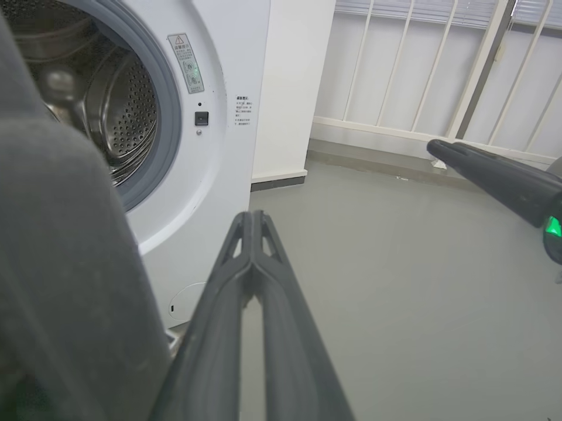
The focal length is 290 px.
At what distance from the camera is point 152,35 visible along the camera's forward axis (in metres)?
0.36

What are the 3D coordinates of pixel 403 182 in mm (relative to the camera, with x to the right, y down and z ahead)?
(680, -157, 1660)

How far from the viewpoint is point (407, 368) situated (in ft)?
2.18

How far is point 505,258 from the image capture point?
3.680ft

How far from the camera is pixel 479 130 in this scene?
1.72 metres

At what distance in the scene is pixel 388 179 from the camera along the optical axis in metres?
1.68

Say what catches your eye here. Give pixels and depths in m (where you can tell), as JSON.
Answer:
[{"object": "blurred dark door", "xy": [3, 234]}, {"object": "washing machine", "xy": [213, 147], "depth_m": 0.479}]

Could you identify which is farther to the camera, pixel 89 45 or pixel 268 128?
pixel 268 128

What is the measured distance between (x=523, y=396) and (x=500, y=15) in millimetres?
1681

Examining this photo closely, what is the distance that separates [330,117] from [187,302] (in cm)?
163.9

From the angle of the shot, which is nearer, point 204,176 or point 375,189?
point 204,176

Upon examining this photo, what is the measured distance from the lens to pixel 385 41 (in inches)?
64.99

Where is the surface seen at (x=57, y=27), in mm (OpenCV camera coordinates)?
(-471, -387, 540)

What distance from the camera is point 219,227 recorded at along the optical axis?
1.800 feet

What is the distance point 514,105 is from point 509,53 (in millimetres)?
275

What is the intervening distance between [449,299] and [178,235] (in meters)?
0.81

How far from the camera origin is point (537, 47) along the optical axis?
1.46 m

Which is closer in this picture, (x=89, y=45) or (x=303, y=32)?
(x=89, y=45)
